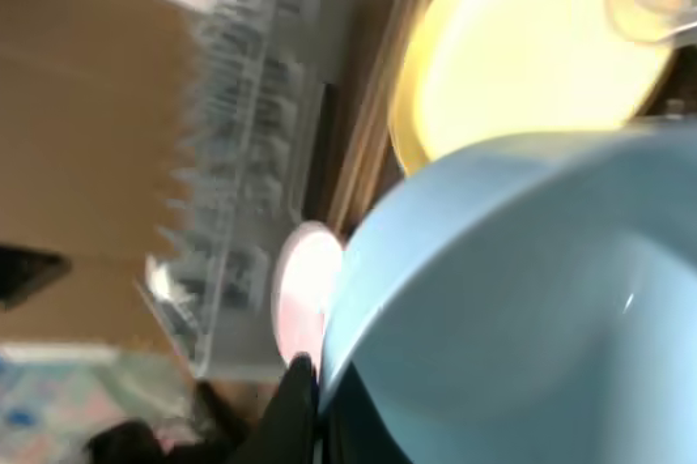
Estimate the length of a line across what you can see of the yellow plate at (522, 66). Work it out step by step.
Actual span ≈ 15.5 cm
Opposite edges: (395, 93), (628, 40)
Span in pixels = √((628 - 395)² + (93 - 40)²) = 239 px
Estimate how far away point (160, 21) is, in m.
0.954
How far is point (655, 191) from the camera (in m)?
0.108
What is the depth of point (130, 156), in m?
0.948
